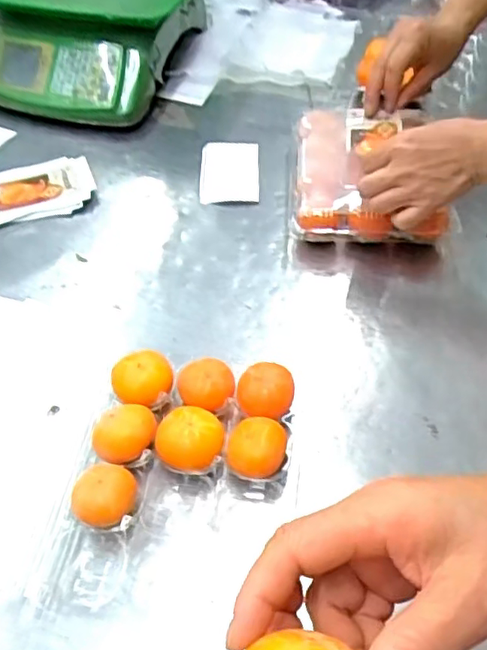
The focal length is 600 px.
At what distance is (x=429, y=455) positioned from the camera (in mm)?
480

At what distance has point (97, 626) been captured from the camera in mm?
399

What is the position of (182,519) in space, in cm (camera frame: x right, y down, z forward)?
(-4.7, 15.1, 45.6)

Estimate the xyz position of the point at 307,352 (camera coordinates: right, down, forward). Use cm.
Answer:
(5.9, 2.6, 55.7)

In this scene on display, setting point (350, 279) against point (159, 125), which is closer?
point (350, 279)

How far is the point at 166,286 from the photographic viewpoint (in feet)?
2.039

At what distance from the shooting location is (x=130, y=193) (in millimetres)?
740

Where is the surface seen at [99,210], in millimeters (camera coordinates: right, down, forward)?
(-168, -134, 721)

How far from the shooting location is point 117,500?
427 mm

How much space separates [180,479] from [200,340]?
0.519 ft

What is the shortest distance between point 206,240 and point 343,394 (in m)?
0.250

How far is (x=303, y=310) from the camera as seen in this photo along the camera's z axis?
0.598 meters

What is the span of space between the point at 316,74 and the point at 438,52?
20.3 centimetres

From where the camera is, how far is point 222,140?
2.582ft

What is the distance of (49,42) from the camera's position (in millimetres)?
822

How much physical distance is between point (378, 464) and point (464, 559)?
265mm

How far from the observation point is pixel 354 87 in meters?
0.850

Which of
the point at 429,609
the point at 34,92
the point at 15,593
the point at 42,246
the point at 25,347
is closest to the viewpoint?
the point at 429,609

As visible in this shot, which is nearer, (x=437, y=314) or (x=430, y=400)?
(x=430, y=400)

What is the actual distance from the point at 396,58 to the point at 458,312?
280 millimetres

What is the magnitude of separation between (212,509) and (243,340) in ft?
0.563

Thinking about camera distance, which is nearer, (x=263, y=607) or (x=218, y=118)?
(x=263, y=607)

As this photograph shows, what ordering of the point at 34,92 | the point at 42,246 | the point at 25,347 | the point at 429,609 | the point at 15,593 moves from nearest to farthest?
the point at 429,609 < the point at 15,593 < the point at 25,347 < the point at 42,246 < the point at 34,92
